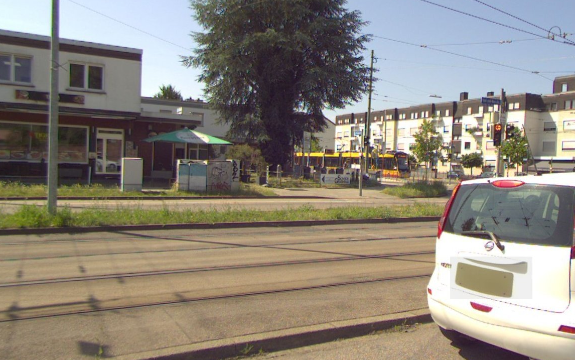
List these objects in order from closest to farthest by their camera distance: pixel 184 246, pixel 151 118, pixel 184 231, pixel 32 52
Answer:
pixel 184 246 < pixel 184 231 < pixel 32 52 < pixel 151 118

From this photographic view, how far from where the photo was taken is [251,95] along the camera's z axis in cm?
3733

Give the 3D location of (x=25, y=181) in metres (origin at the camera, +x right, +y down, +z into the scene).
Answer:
(-11.47, 0.04, 22.38)

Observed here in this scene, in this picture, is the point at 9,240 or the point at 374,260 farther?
the point at 9,240

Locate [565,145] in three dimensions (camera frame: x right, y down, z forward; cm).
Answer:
(3892, -462, 6713)

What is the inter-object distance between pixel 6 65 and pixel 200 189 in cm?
1140

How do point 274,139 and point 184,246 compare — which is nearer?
point 184,246

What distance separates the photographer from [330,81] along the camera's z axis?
34.7 meters

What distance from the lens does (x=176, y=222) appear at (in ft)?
35.3

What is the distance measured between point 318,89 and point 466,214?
31780 millimetres

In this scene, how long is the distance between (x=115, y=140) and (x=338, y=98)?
17.6 meters

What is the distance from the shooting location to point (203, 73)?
129 feet

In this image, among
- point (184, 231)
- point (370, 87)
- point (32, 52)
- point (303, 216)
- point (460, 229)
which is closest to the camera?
point (460, 229)

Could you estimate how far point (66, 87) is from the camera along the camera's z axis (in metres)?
25.6

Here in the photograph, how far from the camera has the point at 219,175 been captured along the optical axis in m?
23.3

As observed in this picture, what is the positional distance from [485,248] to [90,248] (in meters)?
6.48

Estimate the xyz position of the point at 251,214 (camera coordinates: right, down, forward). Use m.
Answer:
(-0.86, 0.81, 12.11)

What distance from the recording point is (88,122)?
27953mm

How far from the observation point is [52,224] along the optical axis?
9628mm

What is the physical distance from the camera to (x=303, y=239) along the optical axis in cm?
949

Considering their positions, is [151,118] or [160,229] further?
[151,118]

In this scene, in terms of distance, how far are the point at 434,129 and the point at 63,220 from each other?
72.6m

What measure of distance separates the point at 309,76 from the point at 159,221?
25111 mm
